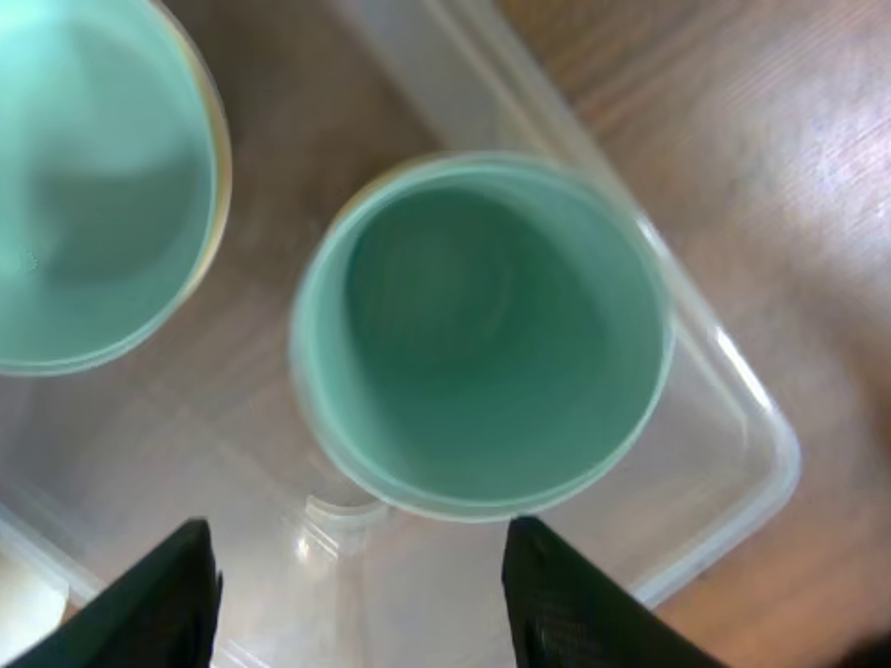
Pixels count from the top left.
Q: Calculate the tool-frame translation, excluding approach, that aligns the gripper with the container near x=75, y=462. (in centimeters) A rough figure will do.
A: 13cm to the left, then 10cm down.
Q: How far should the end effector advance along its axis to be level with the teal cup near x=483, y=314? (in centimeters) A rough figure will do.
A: 15cm.
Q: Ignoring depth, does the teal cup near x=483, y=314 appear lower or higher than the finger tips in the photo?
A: Higher.
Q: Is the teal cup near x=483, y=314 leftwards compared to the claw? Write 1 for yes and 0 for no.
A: 0
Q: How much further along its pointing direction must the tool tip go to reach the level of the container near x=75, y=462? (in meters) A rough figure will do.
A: 0.15m.
